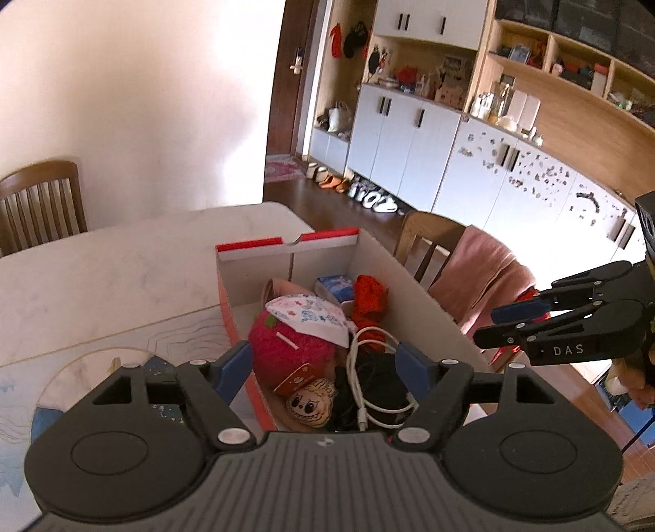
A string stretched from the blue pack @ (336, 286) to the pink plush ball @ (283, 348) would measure seven inches.
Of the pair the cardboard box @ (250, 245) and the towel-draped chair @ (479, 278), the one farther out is the towel-draped chair.
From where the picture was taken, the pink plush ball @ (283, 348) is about eleven inches away.
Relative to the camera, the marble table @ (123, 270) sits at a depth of seventeen inches.
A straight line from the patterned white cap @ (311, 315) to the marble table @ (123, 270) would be fourteen inches long.
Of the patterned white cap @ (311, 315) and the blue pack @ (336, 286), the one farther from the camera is the blue pack.
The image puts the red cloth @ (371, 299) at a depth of fifteen inches.
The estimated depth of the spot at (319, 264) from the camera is seventeen inches.
